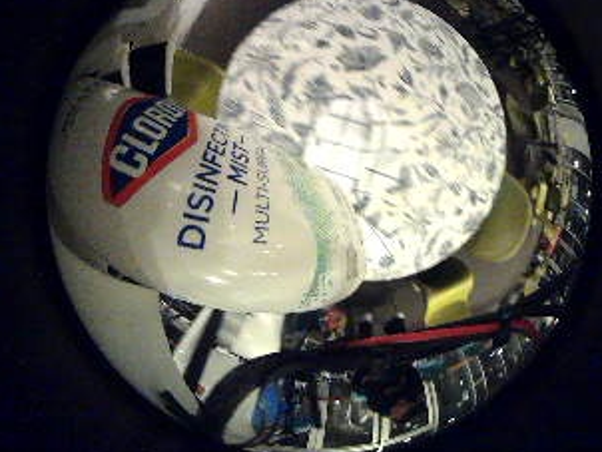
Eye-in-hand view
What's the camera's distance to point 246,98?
Roughly 27 centimetres
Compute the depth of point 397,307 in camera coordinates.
Roughly 161 centimetres
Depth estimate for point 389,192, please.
Roughly 31 centimetres
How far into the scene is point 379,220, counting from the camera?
Roughly 35 centimetres
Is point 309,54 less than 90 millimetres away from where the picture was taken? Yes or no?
No
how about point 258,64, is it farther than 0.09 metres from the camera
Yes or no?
Yes
